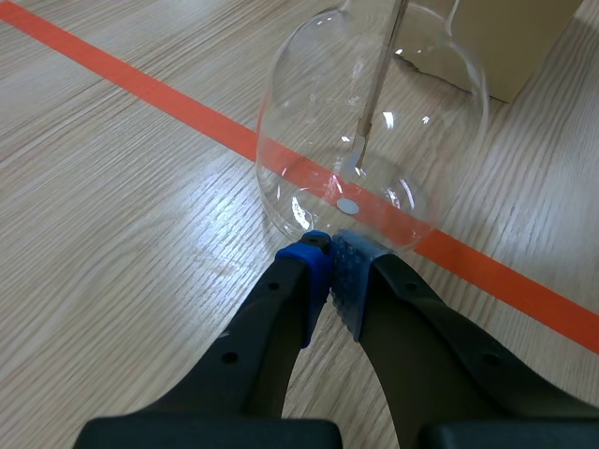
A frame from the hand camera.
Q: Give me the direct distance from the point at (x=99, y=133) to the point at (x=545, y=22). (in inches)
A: around 10.6 in
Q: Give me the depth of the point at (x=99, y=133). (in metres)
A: around 0.215 m
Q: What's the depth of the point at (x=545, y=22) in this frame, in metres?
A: around 0.213 m
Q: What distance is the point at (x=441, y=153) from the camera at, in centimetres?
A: around 22.4 cm
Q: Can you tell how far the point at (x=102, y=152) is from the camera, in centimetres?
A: around 20.8 cm
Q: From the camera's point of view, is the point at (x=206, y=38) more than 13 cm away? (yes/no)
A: yes
